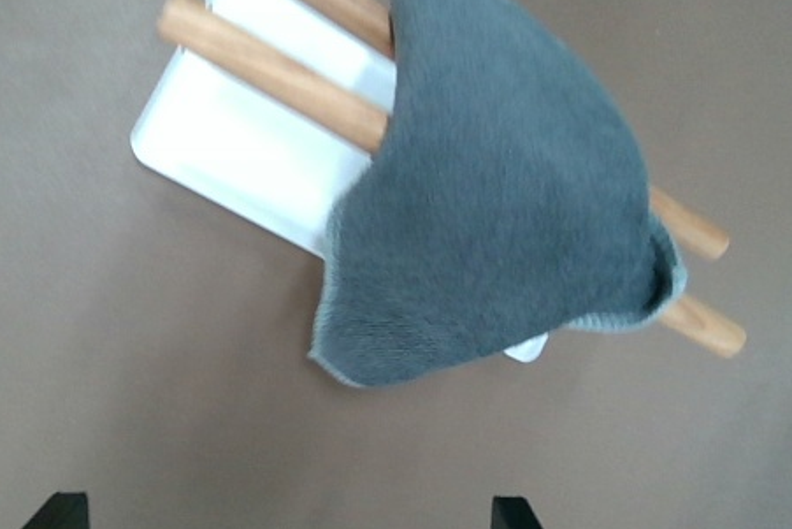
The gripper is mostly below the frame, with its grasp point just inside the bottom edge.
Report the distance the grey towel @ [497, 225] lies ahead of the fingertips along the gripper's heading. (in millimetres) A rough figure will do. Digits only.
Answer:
69
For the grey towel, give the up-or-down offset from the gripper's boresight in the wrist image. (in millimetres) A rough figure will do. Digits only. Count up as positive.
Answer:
65
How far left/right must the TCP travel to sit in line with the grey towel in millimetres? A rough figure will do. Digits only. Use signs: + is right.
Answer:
64
